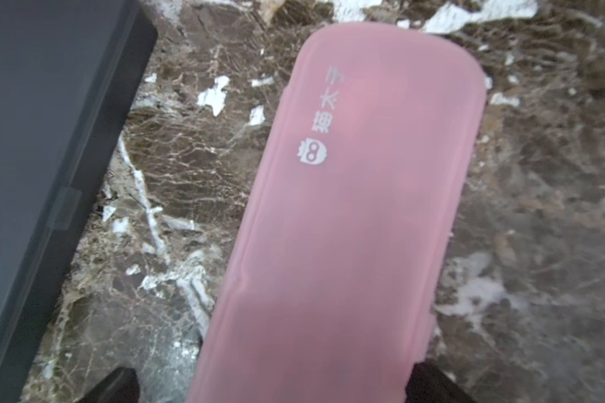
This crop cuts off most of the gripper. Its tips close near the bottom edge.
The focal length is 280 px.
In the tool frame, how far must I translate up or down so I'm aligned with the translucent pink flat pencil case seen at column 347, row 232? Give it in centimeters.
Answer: Up 3.8 cm.
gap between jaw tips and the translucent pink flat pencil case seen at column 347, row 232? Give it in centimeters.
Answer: 5.5 cm.
